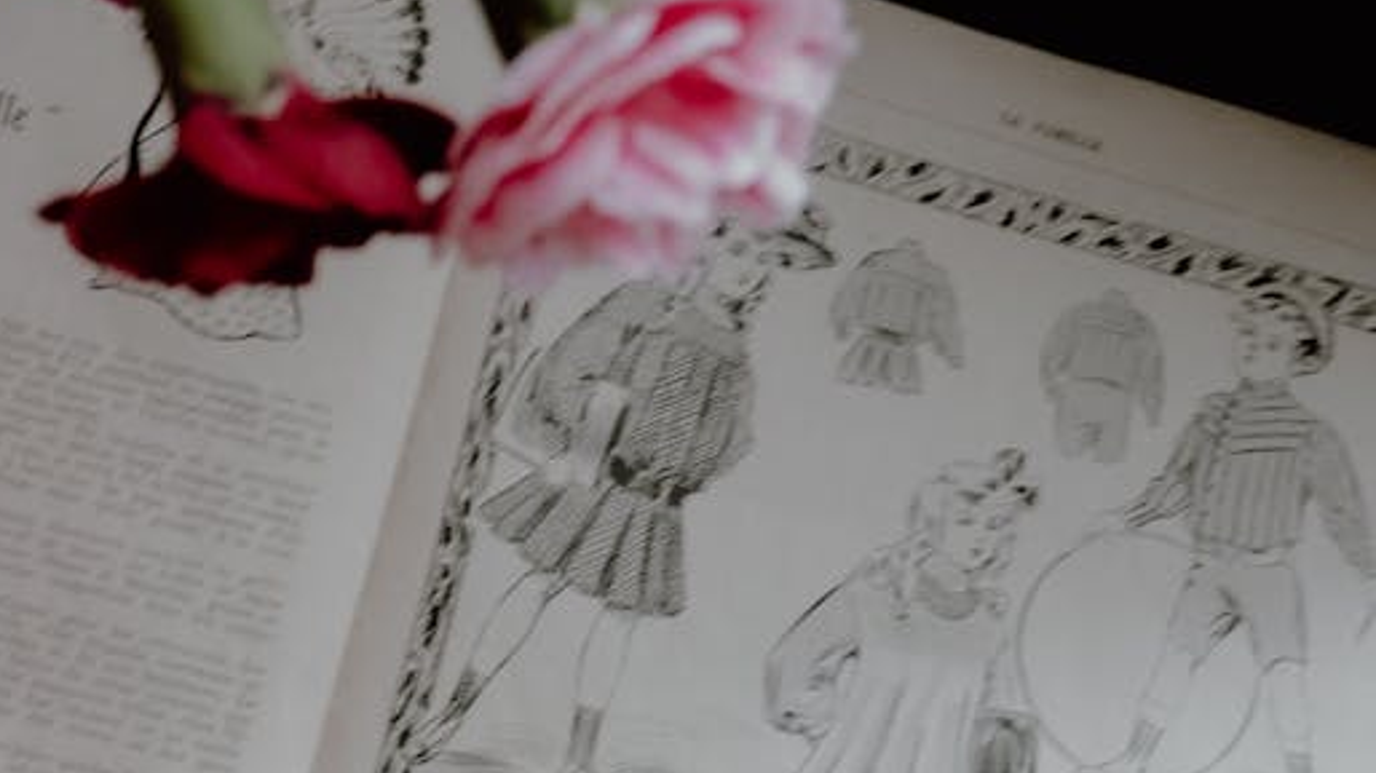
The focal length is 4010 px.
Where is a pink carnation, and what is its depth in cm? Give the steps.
Location: (654, 121)
Edges: (453, 244), (844, 4)
Apparent size = √((844 − 453)² + (244 − 4)²) = 459 px
Real size ≈ 4.9 cm
Distance from the camera = focal length × real size / apparent size = 4010 × 4.9 / 459 = 42.8 cm
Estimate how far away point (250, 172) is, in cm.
42.8
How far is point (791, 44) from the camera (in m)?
0.433
